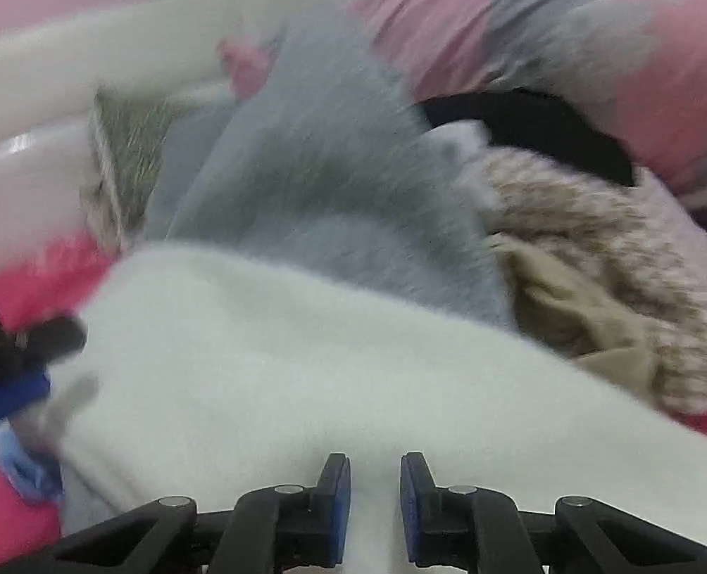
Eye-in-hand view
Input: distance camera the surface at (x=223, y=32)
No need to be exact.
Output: 94 centimeters
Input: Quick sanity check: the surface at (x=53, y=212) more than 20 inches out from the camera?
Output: yes
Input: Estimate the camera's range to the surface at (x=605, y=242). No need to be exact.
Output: 26 centimeters
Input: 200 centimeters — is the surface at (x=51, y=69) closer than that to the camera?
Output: yes
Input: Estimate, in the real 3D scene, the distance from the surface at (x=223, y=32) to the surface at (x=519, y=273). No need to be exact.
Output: 92 centimeters
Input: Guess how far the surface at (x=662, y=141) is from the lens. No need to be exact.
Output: 42 centimeters
